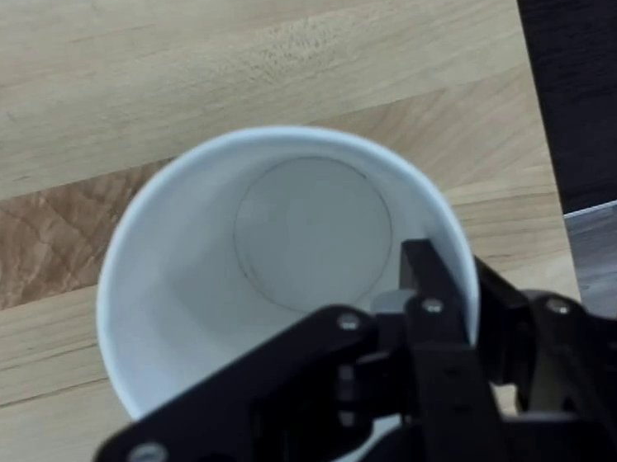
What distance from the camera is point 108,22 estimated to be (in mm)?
242

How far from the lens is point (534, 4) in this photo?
3.702 feet

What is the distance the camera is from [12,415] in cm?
25.4

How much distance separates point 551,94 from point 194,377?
1.135 meters

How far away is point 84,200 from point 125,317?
0.103 metres

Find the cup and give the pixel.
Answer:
(189,252)

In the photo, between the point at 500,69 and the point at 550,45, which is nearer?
the point at 500,69

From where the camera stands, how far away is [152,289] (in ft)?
0.578

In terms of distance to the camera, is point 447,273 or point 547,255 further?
point 547,255

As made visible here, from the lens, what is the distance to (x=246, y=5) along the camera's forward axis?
24.6cm

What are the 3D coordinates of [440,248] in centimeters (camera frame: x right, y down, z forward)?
(3.4, 0.5, 15.5)

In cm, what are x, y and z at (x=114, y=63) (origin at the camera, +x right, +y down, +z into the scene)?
(-7.7, -6.7, 24.4)

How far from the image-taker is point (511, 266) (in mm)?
267

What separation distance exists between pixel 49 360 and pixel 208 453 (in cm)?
18.9

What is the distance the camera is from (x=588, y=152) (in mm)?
1166

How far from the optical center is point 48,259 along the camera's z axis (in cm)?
24.9

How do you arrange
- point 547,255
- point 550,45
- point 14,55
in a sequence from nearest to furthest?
point 14,55, point 547,255, point 550,45

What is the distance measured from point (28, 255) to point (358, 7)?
0.168 meters
